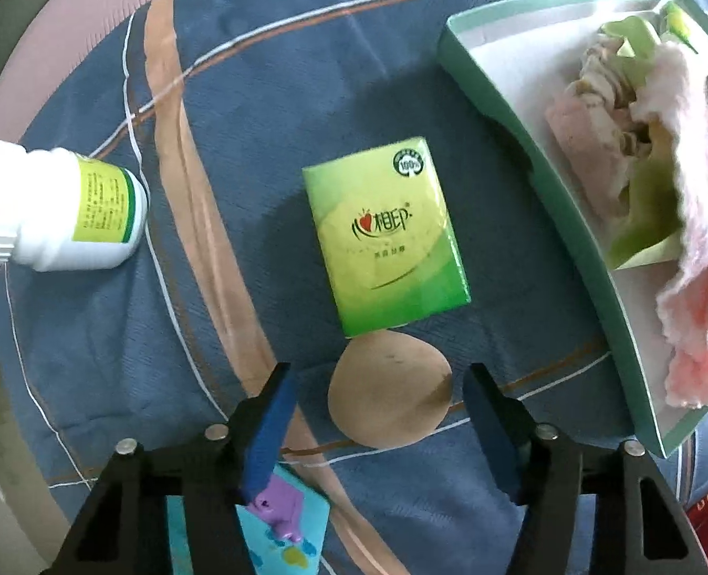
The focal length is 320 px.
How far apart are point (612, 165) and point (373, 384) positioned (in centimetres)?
12.8

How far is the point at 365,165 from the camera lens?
0.106 m

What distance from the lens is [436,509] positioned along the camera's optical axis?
0.129m

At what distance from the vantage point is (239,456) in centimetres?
7.0

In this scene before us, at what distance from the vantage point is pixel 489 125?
0.119 metres

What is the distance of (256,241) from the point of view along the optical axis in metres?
0.136

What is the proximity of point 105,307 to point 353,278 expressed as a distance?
0.155 meters

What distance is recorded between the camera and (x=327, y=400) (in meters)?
0.135

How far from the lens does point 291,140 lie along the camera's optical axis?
131 mm

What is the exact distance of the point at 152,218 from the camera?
144mm

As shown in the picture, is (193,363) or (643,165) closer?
(643,165)

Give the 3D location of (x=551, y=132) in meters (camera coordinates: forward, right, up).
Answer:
(0.114, 0.088, 0.071)

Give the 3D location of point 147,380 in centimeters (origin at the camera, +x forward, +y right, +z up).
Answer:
(14.7, -11.6, -5.1)

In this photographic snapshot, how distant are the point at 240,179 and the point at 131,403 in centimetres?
14.2

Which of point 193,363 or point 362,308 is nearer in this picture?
point 362,308

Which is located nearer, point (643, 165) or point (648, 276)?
point (643, 165)

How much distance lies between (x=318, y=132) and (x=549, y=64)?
4.80 inches

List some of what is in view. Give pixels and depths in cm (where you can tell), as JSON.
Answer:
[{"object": "green tissue pack", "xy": [383, 236], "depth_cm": 10.8}, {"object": "teal toy case", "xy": [274, 545], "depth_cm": 9.1}, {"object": "white pill bottle", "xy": [53, 209]}, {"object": "tan round sponge", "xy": [390, 390], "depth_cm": 11.7}]
